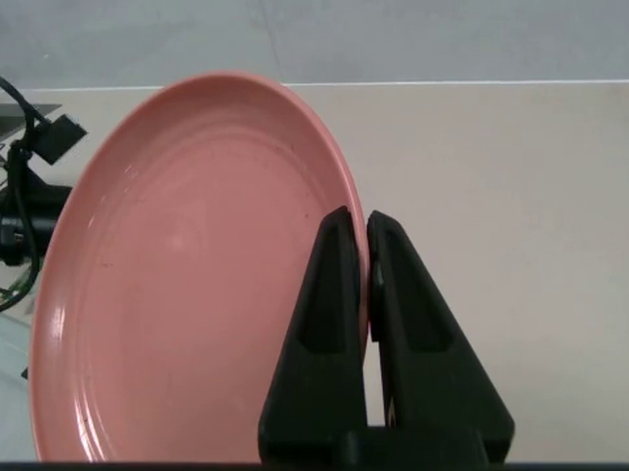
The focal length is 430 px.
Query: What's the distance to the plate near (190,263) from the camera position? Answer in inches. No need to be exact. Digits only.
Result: 7
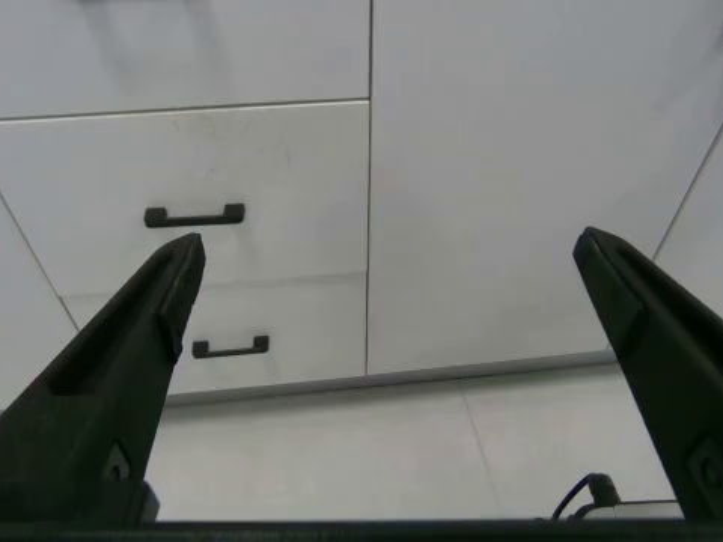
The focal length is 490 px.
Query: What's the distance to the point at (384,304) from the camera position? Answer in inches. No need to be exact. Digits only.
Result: 26
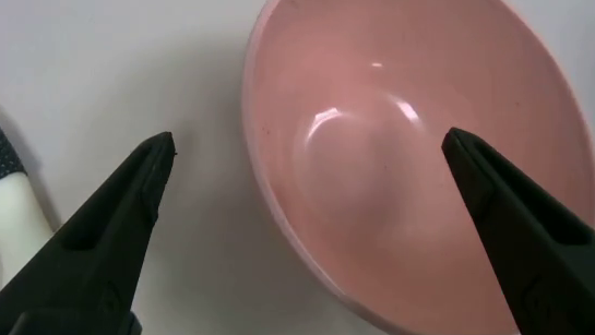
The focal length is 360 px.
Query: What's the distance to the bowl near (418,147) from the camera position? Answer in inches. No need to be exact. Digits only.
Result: 8
